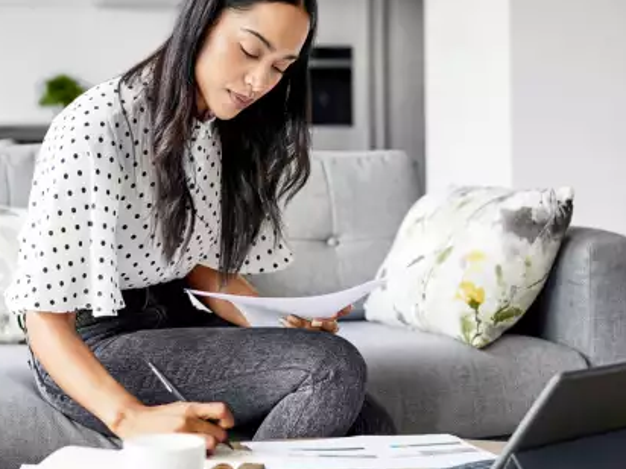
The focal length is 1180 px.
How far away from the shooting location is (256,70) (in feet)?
5.55

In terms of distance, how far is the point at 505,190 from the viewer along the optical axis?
266cm

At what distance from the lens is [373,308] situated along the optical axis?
2742 millimetres

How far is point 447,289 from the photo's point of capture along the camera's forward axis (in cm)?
250

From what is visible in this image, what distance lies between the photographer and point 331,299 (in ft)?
5.63

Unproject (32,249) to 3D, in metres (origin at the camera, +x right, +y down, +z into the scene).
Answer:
(-0.39, 0.02, 1.65)

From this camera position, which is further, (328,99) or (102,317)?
(328,99)

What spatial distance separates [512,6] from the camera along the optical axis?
431cm

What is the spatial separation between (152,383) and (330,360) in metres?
0.28

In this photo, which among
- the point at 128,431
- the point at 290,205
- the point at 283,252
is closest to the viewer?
the point at 128,431

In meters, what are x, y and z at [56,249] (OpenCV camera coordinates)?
(-0.36, 0.02, 1.63)

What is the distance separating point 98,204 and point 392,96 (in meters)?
4.93

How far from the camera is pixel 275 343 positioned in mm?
1818

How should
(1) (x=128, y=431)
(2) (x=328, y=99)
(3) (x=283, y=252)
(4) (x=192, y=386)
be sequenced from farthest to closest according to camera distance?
(2) (x=328, y=99) → (3) (x=283, y=252) → (4) (x=192, y=386) → (1) (x=128, y=431)

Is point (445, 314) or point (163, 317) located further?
point (445, 314)

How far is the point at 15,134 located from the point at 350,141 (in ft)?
6.07

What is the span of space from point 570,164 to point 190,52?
2867 mm

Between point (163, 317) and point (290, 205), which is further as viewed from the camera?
point (290, 205)

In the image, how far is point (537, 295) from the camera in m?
2.51

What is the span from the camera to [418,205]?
2805 millimetres

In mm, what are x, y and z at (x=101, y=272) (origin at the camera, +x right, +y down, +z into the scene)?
(-297, 53, 1650)

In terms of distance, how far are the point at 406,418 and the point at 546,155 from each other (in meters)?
2.30

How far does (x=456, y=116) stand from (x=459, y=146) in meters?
0.13
